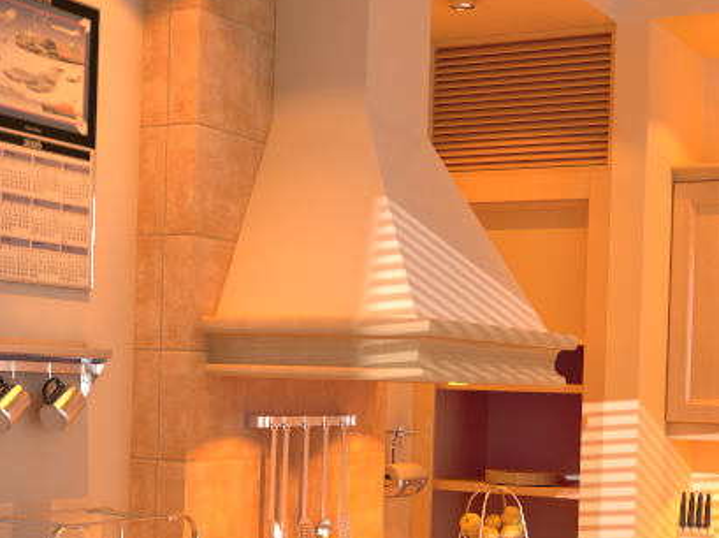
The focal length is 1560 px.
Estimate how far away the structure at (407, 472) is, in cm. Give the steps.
Edge pixels: (402, 419), (398, 495)
Actual size ~ 22.5 cm
Apparent size = sqrt((402 - 398)**2 + (495 - 419)**2) = 76 px
Distance = focal length * actual size / apparent size = 1560 * 22.5 / 76 = 461.8 cm
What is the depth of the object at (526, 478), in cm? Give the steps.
Edge pixels: (485, 477), (559, 480)
Actual size ~ 22.7 cm
Apparent size = sqrt((559 - 485)**2 + (480 - 477)**2) = 74 px
Distance = focal length * actual size / apparent size = 1560 * 22.7 / 74 = 478.5 cm
